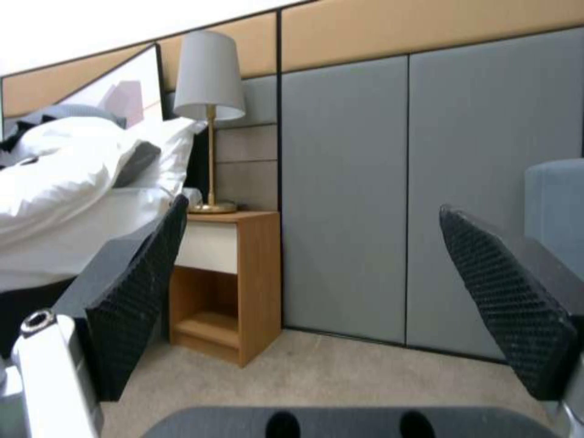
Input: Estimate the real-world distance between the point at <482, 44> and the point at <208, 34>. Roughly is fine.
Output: 100 cm
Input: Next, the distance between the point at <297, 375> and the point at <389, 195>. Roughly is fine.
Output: 61 cm
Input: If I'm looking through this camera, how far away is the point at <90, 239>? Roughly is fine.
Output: 90 cm
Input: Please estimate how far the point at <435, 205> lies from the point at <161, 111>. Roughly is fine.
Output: 127 cm
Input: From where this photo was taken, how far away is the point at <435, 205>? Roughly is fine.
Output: 110 cm
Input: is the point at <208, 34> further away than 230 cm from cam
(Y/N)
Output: N
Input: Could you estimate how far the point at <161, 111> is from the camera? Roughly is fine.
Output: 144 cm
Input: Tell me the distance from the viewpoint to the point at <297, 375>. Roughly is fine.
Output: 101 cm
